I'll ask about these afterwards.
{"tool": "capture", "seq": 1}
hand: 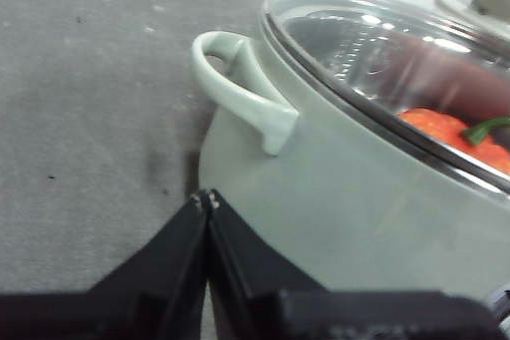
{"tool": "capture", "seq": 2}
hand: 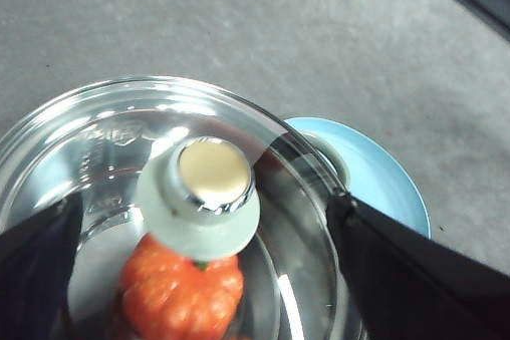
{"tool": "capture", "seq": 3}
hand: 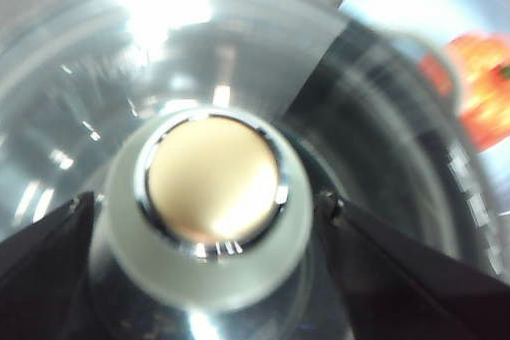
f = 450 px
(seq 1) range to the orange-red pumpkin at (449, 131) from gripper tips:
0.19 meters
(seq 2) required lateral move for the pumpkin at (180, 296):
Left
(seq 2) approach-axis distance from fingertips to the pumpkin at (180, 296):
0.11 meters
